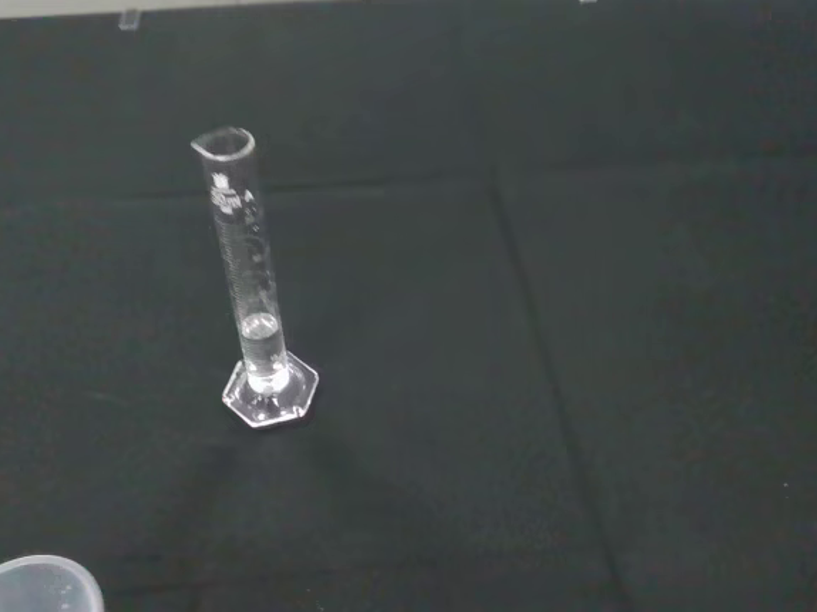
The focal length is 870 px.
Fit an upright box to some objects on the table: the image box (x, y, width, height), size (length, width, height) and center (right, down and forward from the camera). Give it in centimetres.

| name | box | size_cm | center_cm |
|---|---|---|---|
| clear graduated cylinder | [192, 128, 97, 268] | [2.7, 2.5, 19.5] | [-9.0, -1.0, 49.8] |

